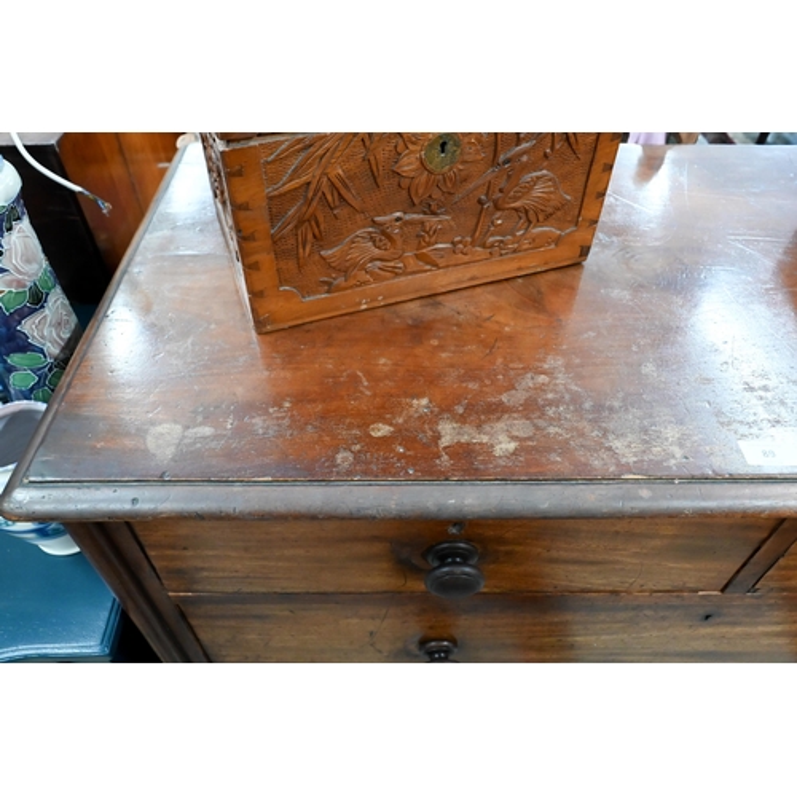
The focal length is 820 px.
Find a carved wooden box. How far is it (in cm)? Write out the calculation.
Location: (400, 212)
Edge pixels: (225, 228), (604, 193)
Size in pixels = √((604 - 225)² + (228 - 193)²) = 381 px
True size ≈ 31.0 cm
Distance = focal length × true size / size in pixels = 820 × 31.0 / 381 = 66.7 cm
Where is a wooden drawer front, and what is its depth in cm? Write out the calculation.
Location: (408, 566)
Edge pixels: (150, 557), (772, 528)
Size in pixels = √((772 - 150)² + (557 - 528)²) = 623 px
True size ≈ 49.5 cm
Distance = focal length × true size / size in pixels = 820 × 49.5 / 623 = 65.2 cm
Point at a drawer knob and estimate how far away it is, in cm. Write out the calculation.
Location: (453, 569)
Edge pixels: (440, 542), (466, 596)
Size in pixels = √((466 - 440)² + (596 - 542)²) = 60 px
True size ≈ 4.7 cm
Distance = focal length × true size / size in pixels = 820 × 4.7 / 60 = 64.2 cm
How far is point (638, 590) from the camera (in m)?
0.70
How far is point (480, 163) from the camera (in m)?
0.66
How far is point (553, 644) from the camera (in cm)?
78.3
